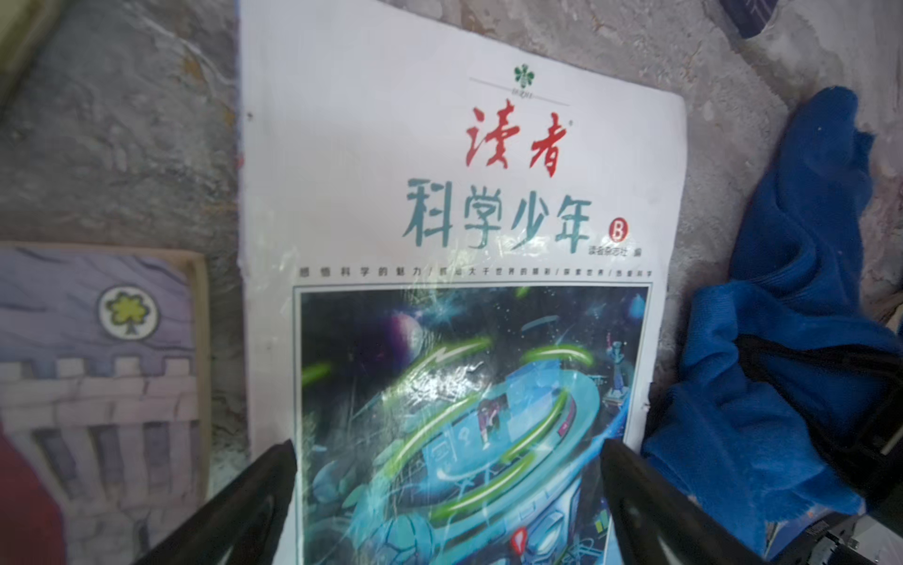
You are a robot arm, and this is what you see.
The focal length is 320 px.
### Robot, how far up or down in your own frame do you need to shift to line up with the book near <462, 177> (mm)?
A correction of 65 millimeters up.

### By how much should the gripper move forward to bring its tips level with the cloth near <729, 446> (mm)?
Still 41 millimeters.

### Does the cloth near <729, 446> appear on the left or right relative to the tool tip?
Pretty sure it's right.

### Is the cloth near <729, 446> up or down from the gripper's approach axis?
Go down.

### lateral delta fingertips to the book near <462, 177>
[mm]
About 5 millimeters to the right.

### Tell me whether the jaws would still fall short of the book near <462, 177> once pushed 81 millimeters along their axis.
no

